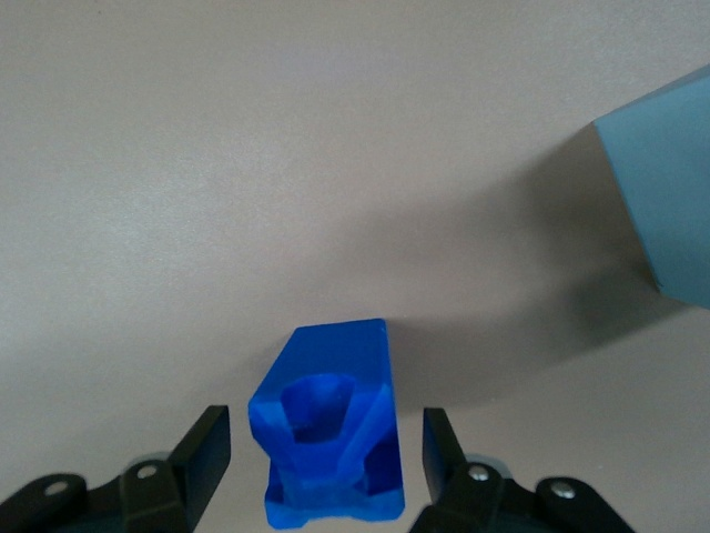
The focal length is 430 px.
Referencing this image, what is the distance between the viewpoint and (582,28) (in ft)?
0.62

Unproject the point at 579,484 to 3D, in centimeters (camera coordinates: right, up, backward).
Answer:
(5.0, -4.9, -9.6)

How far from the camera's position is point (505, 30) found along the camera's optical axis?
0.624ft

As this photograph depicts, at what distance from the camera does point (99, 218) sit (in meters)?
0.21

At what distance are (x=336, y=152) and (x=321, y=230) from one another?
37mm

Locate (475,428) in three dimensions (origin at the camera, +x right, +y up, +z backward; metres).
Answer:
(0.058, -0.081, -0.215)

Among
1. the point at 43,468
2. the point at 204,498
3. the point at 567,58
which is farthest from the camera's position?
the point at 43,468

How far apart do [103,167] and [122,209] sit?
2.2cm

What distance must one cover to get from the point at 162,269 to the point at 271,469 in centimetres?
12.0

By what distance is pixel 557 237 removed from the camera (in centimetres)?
20.2

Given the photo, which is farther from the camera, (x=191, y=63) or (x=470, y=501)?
(x=191, y=63)

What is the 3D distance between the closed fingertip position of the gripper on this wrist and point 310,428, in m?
0.03

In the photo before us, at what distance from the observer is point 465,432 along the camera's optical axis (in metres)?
0.21

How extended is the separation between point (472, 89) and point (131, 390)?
22.3cm

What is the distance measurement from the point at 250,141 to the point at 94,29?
87mm

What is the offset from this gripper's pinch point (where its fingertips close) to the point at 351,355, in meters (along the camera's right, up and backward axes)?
(0.006, 0.020, -0.004)

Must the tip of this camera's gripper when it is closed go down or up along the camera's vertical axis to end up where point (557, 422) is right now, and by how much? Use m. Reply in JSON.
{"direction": "down", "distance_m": 0.025}

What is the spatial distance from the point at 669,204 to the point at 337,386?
0.481ft

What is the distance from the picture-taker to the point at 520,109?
194 mm

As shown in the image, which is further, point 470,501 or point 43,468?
point 43,468

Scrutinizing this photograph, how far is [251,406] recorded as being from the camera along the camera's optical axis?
13.0cm

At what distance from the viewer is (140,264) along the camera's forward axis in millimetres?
209

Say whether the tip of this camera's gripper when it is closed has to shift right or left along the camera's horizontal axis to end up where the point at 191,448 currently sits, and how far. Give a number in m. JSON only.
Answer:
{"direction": "left", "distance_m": 0.035}

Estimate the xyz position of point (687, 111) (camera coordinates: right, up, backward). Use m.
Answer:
(0.107, 0.051, -0.138)

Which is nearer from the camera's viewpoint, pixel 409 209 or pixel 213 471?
pixel 213 471

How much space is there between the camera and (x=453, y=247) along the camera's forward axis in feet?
0.67

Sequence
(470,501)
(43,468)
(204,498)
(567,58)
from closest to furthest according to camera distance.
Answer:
(470,501), (204,498), (567,58), (43,468)
